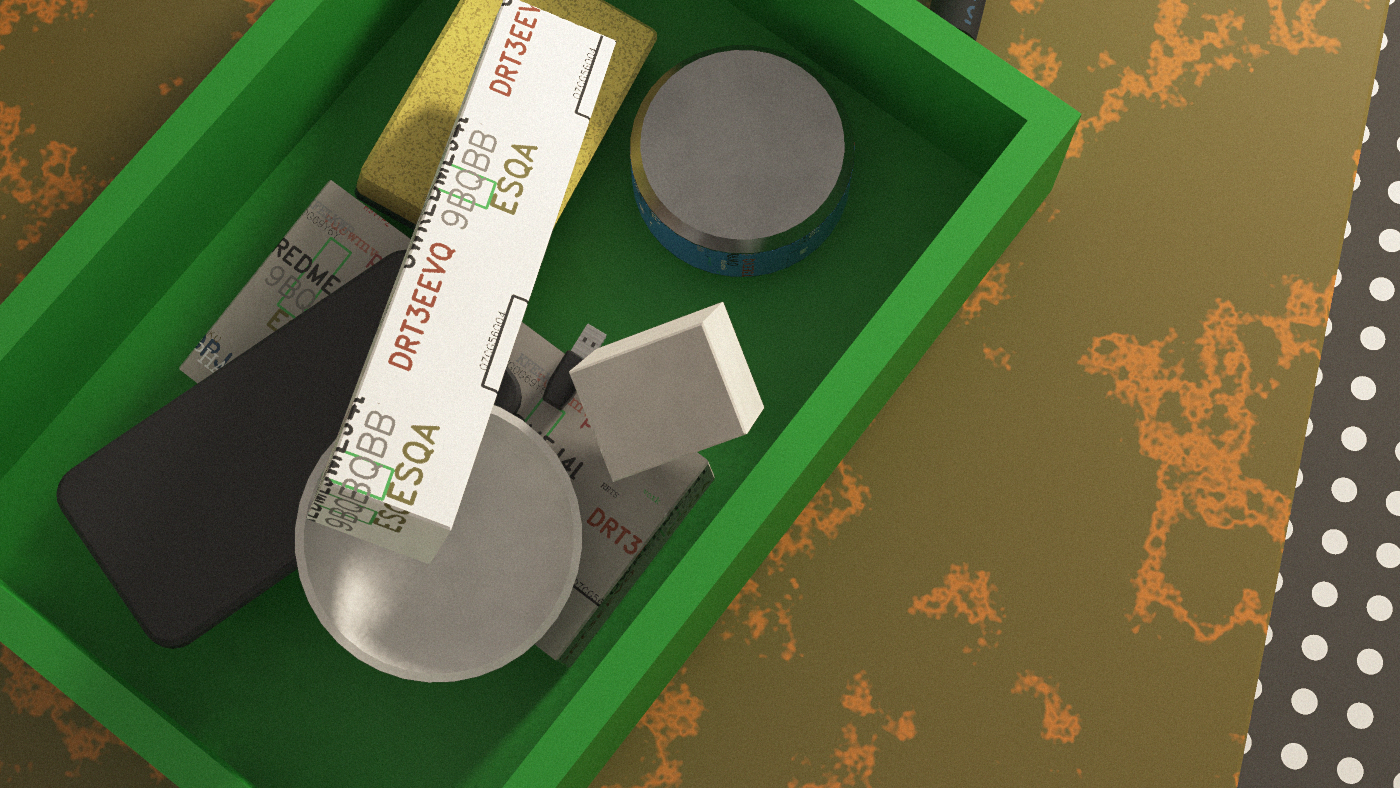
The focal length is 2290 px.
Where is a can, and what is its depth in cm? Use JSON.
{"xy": [741, 160], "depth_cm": 86.0}
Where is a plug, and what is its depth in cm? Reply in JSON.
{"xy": [560, 377], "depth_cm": 81.1}
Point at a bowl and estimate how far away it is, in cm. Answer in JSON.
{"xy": [471, 577], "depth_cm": 80.7}
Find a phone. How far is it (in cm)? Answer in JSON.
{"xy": [229, 468], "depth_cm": 80.6}
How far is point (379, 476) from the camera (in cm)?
72.8
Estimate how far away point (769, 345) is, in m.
0.876
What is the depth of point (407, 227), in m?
0.890
